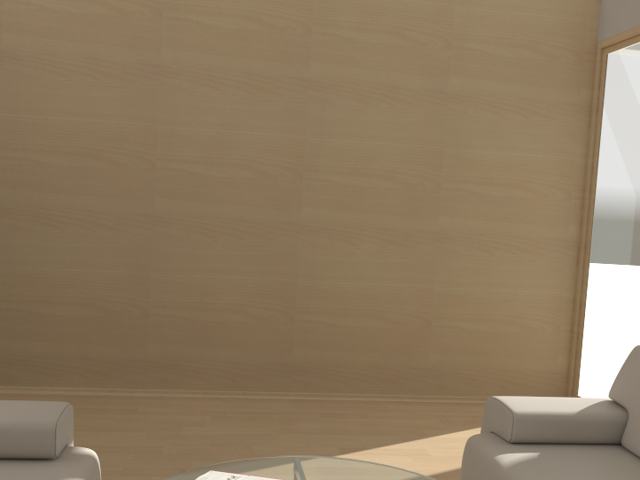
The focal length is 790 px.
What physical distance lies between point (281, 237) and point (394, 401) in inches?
56.8

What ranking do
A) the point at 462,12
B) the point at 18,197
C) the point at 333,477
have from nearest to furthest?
the point at 333,477
the point at 18,197
the point at 462,12

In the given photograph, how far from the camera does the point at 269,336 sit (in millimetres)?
5525

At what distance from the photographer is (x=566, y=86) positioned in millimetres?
5724

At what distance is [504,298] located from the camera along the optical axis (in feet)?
18.8

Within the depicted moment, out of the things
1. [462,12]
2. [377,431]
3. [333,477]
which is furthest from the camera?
[462,12]

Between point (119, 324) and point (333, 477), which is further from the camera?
point (119, 324)

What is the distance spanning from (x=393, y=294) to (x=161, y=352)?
5.48 ft

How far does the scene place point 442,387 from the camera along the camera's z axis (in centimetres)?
572

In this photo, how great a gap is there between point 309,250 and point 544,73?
2.13 metres

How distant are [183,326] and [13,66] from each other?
202 centimetres

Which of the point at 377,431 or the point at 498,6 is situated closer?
the point at 377,431

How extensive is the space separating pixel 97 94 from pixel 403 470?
344cm

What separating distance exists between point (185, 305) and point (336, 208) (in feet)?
4.09

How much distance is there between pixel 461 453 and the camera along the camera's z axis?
14.7ft

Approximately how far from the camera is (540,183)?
5.74 metres

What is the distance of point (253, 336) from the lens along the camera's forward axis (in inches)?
217

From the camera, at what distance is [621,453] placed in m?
3.21

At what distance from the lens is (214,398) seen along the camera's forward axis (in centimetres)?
546

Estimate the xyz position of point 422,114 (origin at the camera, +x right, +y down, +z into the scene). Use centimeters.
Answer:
(73, -89, 559)

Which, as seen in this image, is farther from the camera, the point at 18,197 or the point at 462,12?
the point at 462,12

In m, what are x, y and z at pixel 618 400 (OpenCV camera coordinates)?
(1.32, 0.71, 3.41)

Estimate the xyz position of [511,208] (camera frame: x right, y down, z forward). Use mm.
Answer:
(1404, -230, 5717)
